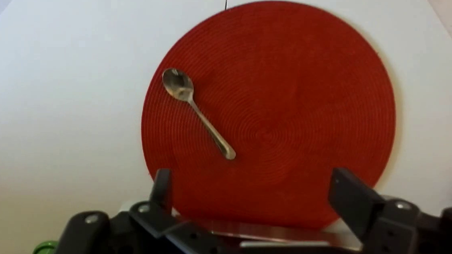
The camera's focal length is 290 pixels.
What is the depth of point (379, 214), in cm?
11.7
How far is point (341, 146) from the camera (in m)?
0.440
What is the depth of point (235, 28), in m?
0.406
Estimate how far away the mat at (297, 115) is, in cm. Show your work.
Physical size ~ 36.7 cm
Edge pixels: (144, 100), (395, 125)
Size in the image = sqrt((395 - 144)**2 + (125 - 100)**2) = 252 px
Depth = focal length * physical size / size in the image = 290 * 36.7 / 252 = 42.2 cm
